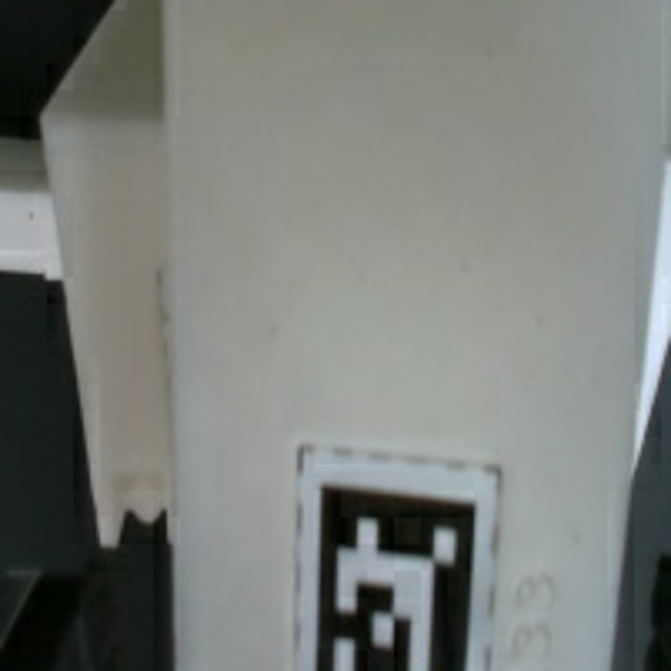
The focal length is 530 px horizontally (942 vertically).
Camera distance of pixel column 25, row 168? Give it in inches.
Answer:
Pixel column 25, row 168 appears at a camera distance of 8.4 inches.
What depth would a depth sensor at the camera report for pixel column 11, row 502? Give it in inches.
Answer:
From where the picture was taken, pixel column 11, row 502 is about 11.0 inches away.
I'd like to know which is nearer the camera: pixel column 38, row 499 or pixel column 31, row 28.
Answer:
Of pixel column 38, row 499 and pixel column 31, row 28, the one in front from the camera's view is pixel column 31, row 28.
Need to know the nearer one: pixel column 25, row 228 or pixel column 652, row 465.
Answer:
Checking pixel column 25, row 228 against pixel column 652, row 465, the one with less depth is pixel column 25, row 228.
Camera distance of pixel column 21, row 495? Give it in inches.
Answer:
Looking through the camera, pixel column 21, row 495 is about 11.0 inches away.
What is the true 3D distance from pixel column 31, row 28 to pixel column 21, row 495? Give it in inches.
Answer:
Measured point to point, pixel column 31, row 28 and pixel column 21, row 495 are 5.5 inches apart.
